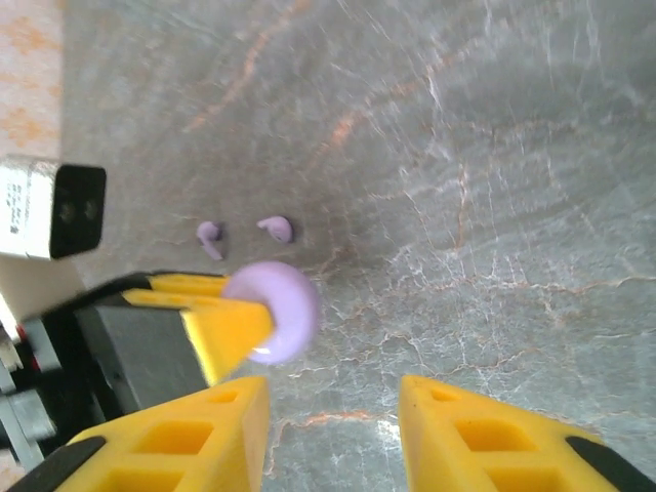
From the camera, how far is the lilac earbud near (210, 239)? Round it. Say it as you would aloud. thirty-two centimetres
Which one's nearer, the spot at (210, 107) or the spot at (596, 428)? the spot at (596, 428)
Depth estimate for the spot at (444, 46), please. Round it. Say it as you would aloud. twenty centimetres
